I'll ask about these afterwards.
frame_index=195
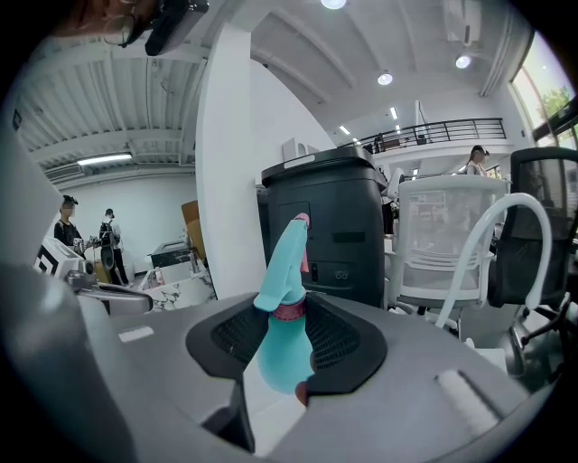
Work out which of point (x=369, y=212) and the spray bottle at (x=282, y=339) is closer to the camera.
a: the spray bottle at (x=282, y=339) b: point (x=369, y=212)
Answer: a
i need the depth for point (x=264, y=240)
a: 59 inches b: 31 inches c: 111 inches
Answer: b
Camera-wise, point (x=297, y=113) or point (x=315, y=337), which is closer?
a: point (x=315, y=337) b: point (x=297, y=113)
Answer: a
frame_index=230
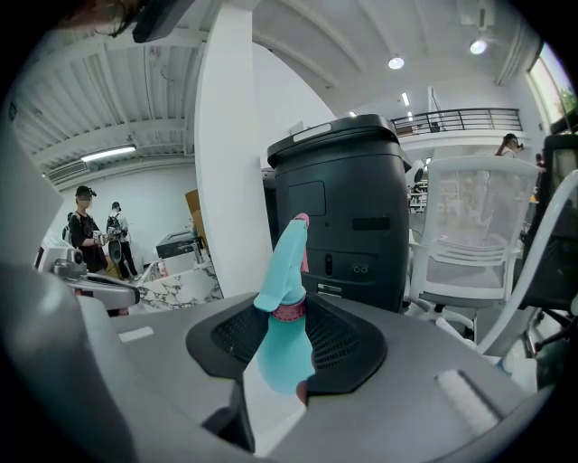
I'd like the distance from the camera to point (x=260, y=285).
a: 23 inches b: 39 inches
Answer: a
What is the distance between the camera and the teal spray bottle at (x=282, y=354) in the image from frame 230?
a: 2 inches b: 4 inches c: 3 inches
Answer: b
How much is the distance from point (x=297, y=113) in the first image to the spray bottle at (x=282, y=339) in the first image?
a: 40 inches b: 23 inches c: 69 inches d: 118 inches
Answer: d
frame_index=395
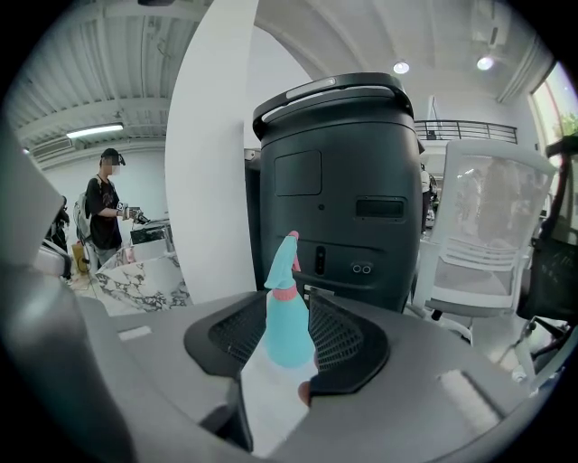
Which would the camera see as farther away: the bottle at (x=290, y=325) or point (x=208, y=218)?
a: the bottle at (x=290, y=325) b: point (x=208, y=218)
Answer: b
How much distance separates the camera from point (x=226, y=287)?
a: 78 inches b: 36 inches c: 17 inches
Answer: c
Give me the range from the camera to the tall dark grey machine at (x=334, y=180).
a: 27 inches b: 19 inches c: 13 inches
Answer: c
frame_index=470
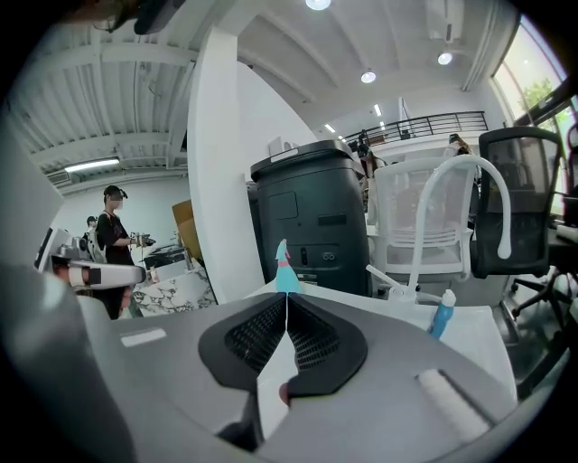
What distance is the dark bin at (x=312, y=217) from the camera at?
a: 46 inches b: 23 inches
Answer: b
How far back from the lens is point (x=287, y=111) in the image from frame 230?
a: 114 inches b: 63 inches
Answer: b
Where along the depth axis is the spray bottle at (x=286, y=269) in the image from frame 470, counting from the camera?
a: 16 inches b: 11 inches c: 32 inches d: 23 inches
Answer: a
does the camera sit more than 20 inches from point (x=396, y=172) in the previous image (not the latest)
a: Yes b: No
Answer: b
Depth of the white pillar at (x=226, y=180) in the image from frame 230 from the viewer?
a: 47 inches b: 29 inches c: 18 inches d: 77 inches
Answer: c
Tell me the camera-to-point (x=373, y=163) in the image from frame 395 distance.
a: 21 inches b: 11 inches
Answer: b
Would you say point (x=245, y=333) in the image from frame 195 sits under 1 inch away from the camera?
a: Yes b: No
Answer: b
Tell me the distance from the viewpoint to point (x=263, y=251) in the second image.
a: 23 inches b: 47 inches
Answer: a
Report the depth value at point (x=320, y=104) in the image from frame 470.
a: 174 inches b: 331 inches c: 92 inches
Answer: a
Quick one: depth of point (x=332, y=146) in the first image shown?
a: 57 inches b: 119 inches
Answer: b
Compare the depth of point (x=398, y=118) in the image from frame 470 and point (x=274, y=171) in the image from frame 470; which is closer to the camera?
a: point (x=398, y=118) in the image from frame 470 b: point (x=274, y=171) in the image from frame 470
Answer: b
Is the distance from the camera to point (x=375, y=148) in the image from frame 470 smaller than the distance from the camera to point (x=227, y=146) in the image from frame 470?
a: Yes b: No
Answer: b
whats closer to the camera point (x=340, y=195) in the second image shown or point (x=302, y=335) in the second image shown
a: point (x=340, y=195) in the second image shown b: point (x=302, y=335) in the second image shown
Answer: b
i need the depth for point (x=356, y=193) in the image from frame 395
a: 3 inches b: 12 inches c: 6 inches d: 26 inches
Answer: b
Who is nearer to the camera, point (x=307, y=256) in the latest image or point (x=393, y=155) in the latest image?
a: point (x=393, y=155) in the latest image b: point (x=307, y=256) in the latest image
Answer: b
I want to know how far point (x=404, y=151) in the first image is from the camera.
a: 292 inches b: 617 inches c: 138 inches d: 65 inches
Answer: c
